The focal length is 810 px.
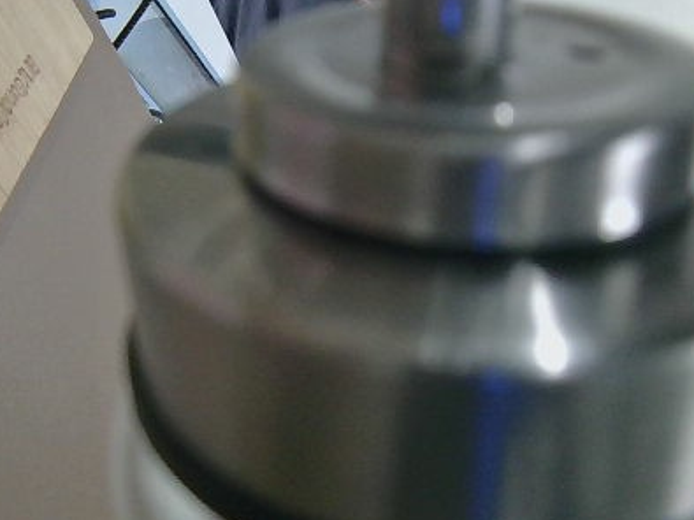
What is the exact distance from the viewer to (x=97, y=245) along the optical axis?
0.445 meters

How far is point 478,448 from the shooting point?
0.793 feet

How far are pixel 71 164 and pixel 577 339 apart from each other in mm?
298

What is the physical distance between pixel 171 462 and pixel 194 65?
737mm

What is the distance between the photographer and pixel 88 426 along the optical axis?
38.1cm

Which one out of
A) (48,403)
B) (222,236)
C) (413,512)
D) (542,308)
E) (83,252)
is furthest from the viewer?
(83,252)

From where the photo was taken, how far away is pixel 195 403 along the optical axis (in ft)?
0.886

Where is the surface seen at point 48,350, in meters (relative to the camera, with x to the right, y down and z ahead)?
(-0.137, 0.042, 0.369)

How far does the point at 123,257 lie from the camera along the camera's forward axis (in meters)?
0.470

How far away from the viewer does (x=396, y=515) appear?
0.790 feet

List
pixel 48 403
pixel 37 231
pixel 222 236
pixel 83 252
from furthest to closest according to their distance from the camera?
pixel 83 252, pixel 37 231, pixel 48 403, pixel 222 236

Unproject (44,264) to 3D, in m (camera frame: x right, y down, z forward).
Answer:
(-0.146, 0.002, 0.390)

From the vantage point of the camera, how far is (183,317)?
0.911 feet

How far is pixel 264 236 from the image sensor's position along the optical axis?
303 millimetres

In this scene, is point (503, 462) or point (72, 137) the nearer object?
point (503, 462)

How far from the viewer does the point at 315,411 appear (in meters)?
0.244

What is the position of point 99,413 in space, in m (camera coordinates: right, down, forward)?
(-0.122, 0.076, 0.395)

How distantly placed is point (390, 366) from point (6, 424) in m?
0.178

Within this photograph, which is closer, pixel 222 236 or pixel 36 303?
pixel 222 236

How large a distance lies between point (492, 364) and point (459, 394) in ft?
0.047

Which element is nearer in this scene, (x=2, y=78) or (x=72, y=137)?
(x=2, y=78)

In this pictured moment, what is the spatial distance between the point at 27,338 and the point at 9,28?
15.2 cm

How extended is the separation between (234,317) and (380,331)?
0.158 feet
